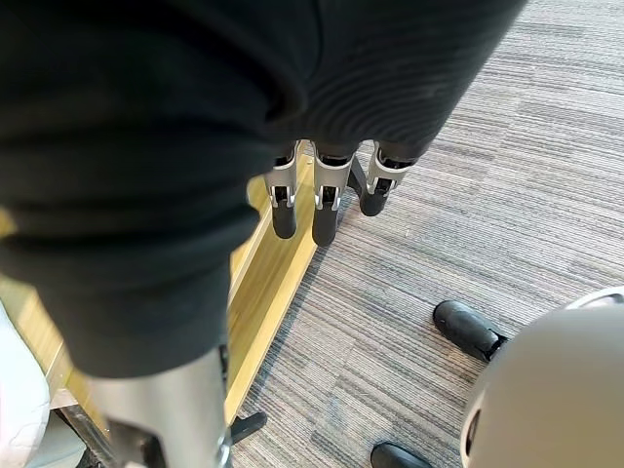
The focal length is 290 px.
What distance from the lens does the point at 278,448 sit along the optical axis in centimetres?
60.5

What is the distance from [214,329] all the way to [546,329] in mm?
213

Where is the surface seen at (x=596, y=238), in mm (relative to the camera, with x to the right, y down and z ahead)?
(469, -13, 468)

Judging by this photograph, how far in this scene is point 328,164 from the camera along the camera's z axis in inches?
4.87

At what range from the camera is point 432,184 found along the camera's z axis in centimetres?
58.4

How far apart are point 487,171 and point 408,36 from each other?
0.605m

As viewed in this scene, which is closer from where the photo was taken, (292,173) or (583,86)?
(292,173)

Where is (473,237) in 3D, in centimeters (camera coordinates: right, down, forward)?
(30.8, -1.6, 53.8)

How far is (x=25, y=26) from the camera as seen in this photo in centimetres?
3.1

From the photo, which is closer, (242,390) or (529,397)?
(529,397)

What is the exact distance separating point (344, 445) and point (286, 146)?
0.635m

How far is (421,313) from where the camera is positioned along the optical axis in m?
0.548

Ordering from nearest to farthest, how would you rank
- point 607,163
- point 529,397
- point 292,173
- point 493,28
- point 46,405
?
point 493,28 → point 292,173 → point 529,397 → point 46,405 → point 607,163

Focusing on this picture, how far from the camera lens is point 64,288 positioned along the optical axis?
1.86 inches

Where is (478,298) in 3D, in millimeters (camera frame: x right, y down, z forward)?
(304, 92, 516)

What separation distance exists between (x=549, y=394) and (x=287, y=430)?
55.8 cm

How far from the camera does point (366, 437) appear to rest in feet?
1.785

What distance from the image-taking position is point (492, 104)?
0.568 m

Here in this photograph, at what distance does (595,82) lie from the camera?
0.508 metres

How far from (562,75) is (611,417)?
64.5 centimetres

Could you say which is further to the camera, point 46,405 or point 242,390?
point 242,390

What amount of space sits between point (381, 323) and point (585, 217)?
0.378m

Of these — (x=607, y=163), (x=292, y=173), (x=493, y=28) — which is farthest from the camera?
(x=607, y=163)
